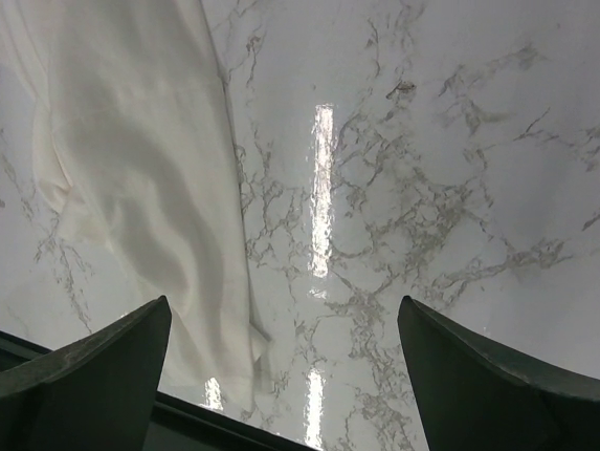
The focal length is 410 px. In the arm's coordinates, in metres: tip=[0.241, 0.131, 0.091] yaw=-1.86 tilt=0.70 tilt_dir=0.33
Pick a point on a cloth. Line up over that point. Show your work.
Cloth: at (135, 168)
Spot straight below the gripper: (351, 248)
Gap right in the image ≈ -0.144 m
Gap up in the image ≈ 0.036 m
Image right, in the arm's axes = (cos(yaw), sin(yaw)) = (cos(-1.86), sin(-1.86)) = (-0.285, -0.958)
Image up, in the arm's axes = (-sin(yaw), cos(yaw)) = (0.958, -0.285)
Move = gap right × image right + gap up × image up = -0.144 × (-0.285, -0.958) + 0.036 × (0.958, -0.285) = (0.076, 0.128) m
New position = tip + move = (0.241, 0.131) + (0.076, 0.128) = (0.317, 0.259) m
Distance to move = √(0.076² + 0.128²) = 0.149 m
Lined up already (within 0.02 m)? 0.149 ≥ 0.02, so no
